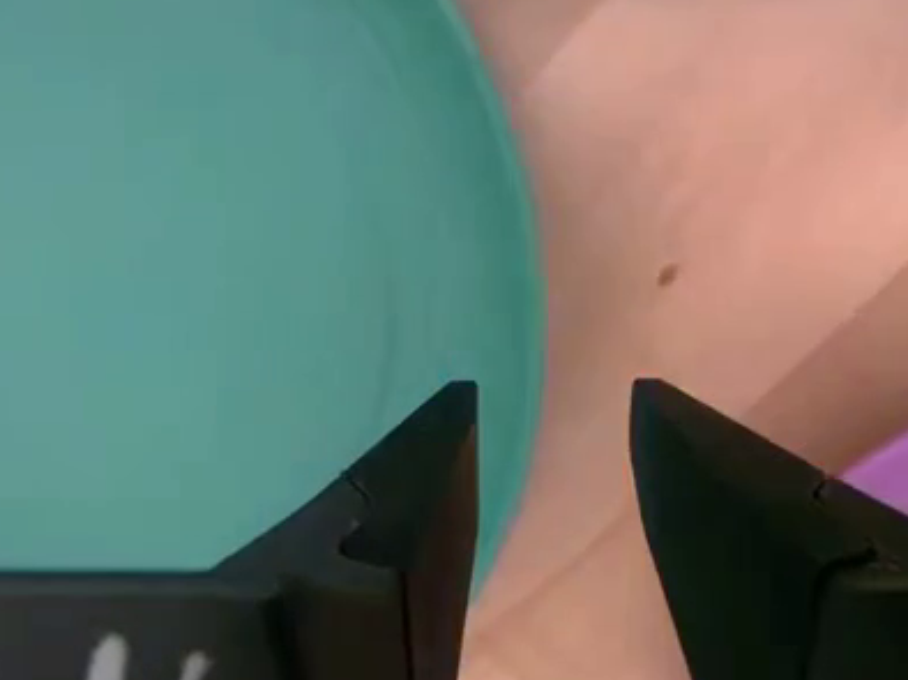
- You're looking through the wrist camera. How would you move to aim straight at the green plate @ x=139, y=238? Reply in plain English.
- Aiming the tool tip at the green plate @ x=139, y=238 without moving forward requires 10.1 cm to the left and 0.2 cm up.
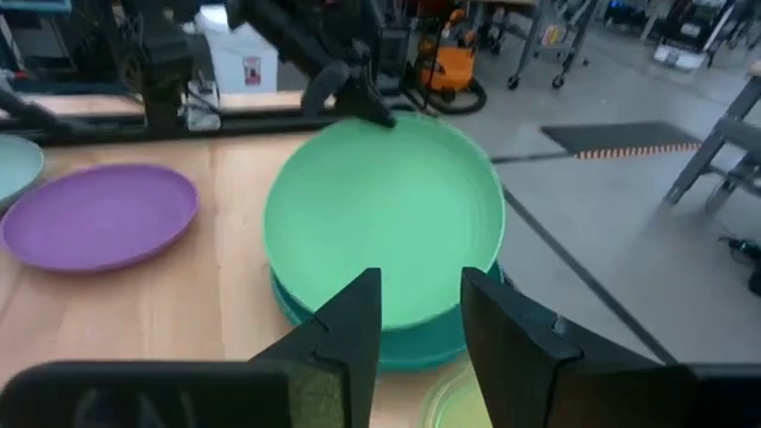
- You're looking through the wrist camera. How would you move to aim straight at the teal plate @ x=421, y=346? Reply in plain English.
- Aiming the tool tip at the teal plate @ x=421, y=346 without moving forward requires 2.6 cm to the right and 18.3 cm down.
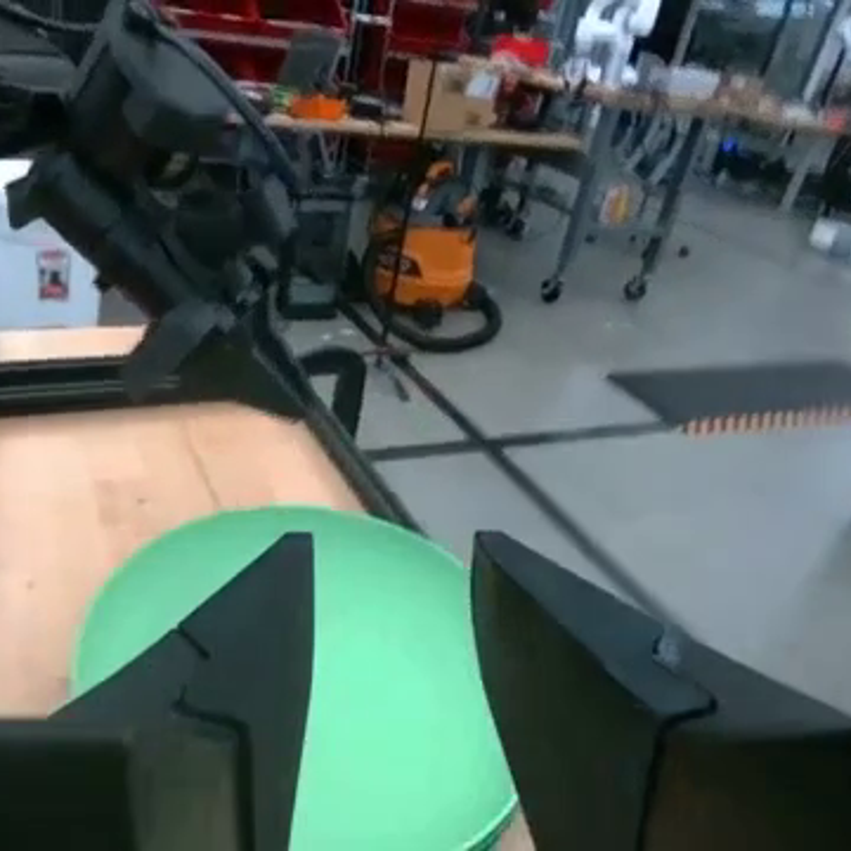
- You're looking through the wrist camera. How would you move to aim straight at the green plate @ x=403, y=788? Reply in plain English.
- Aiming the tool tip at the green plate @ x=403, y=788 without moving forward requires 3.3 cm to the right and 24.7 cm down.
